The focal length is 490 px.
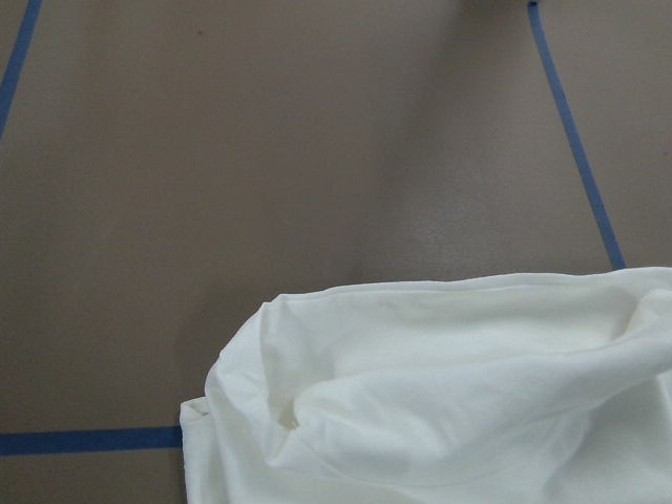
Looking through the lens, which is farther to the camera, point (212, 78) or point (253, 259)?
point (212, 78)

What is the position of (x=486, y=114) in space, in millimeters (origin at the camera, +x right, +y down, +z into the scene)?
(112, -104, 364)

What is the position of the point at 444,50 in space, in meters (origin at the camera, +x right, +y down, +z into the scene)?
(0.086, -0.162, 0.388)

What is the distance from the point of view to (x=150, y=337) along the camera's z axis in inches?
10.29

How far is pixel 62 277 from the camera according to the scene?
26.9 centimetres

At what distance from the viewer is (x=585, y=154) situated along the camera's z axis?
1.175 ft

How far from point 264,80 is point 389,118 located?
0.09m

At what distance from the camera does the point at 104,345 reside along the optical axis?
257 millimetres

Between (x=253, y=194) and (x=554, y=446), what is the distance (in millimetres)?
223

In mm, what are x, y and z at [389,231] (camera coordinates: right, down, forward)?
(33, -15, 309)

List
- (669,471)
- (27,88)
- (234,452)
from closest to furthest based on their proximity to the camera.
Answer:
(234,452)
(669,471)
(27,88)

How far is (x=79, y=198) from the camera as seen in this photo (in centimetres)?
29.1

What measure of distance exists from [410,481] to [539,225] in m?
0.19

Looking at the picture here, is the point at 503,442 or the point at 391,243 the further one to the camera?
the point at 391,243

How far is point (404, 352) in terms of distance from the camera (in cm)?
26.8

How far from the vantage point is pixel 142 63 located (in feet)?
1.13

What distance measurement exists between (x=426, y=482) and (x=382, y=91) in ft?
0.86

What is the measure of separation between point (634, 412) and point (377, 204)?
190 millimetres

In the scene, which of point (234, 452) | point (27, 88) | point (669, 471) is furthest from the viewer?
point (27, 88)

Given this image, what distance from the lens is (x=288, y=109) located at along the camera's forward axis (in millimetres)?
342

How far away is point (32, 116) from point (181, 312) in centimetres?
16.9

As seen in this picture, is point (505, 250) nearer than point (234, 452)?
No

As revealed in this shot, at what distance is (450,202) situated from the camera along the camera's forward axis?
0.33 metres
